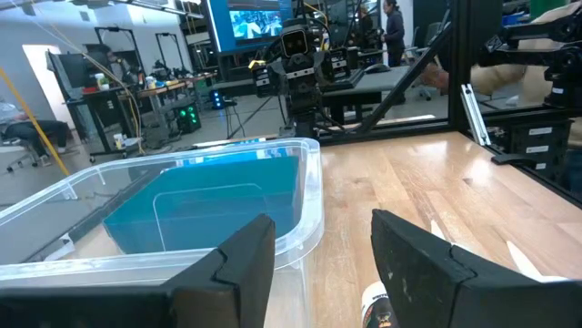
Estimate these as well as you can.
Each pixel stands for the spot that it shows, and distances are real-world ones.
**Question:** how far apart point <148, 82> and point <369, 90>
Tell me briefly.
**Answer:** Roughly 4098 mm in a straight line.

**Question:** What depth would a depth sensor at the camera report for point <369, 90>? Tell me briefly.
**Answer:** Roughly 1037 mm.

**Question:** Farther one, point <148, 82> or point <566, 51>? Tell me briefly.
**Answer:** point <148, 82>

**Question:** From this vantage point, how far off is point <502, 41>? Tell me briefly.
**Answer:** 627 mm.

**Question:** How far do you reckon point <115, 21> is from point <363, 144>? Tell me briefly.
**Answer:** Somewhere around 5300 mm.

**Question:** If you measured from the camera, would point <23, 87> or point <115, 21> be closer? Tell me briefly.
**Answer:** point <23, 87>

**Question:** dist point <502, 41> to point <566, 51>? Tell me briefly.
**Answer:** Around 130 mm.

